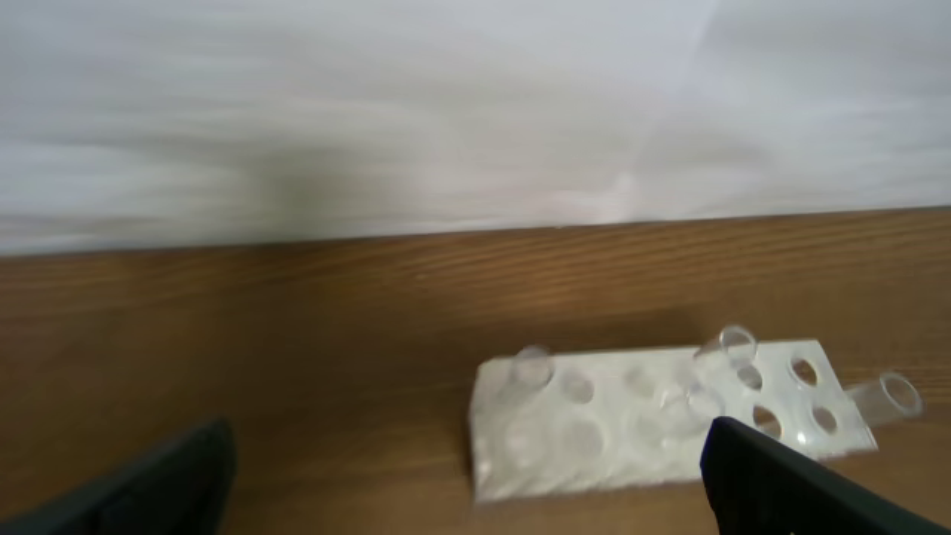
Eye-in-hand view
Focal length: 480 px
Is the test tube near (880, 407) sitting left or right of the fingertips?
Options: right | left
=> right
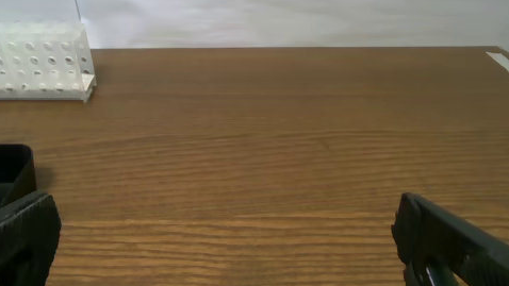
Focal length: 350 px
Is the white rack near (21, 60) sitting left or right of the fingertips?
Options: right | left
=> left
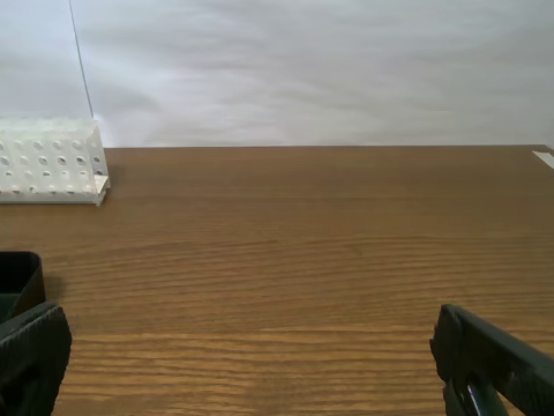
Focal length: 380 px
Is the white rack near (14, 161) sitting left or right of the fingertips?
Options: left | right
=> left
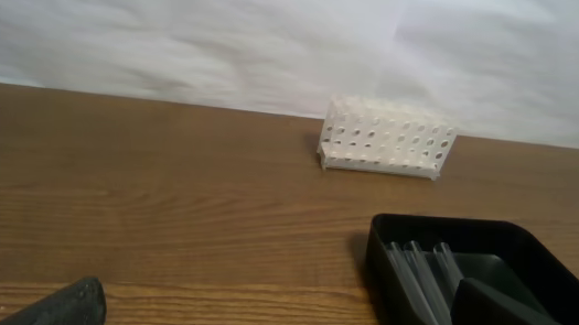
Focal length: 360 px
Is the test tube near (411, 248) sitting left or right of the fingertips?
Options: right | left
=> right
